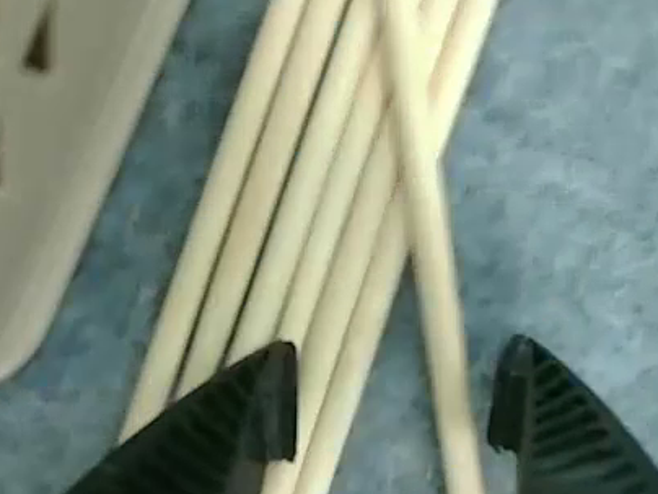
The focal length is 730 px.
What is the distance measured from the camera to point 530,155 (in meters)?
0.128

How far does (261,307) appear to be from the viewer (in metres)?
0.131

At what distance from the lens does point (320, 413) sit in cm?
13.3

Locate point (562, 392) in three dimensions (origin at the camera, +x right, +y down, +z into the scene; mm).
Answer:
(35, 22, 109)

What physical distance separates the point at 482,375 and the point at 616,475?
0.128ft

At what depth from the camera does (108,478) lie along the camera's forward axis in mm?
96

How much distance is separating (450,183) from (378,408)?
0.139 ft

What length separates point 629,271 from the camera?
0.128 metres

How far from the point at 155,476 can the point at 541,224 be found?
76 millimetres

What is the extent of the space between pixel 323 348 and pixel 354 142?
0.037 meters

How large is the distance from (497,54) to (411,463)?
0.075 metres

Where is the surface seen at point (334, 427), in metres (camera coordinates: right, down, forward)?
(0.001, 0.032, 0.132)

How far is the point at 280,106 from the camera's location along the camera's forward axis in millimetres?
128

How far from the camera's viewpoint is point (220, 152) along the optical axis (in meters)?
0.129

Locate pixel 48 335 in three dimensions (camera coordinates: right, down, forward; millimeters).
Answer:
(-51, 16, 136)

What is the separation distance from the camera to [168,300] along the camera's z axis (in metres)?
0.131

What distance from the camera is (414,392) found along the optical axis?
13.3 cm
